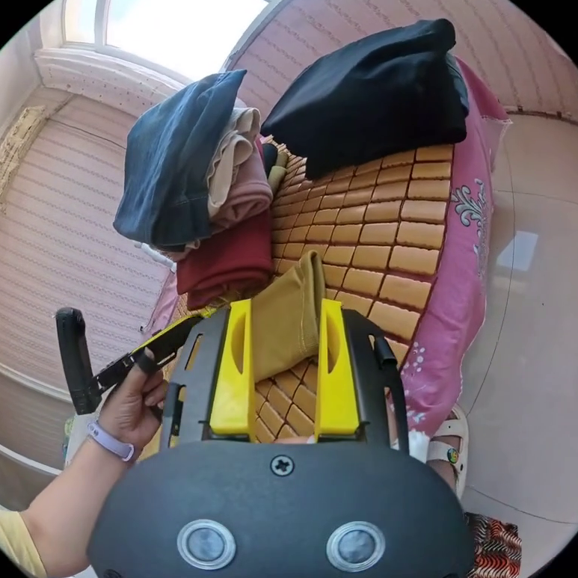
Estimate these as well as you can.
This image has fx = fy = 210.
Prompt: I need to know: is the point at [397, 166] nearer the camera than the point at [221, 161] is? Return a boolean.
Response: true

Prompt: the depth at the point at [310, 277] in cm?
Response: 27.1 cm

Prompt: How far from the camera would you say the point at [428, 188] is in cm?
Response: 19.4 cm

Prompt: Looking at this photo, what's the depth of the point at [459, 346] in cm?
Response: 18.0 cm

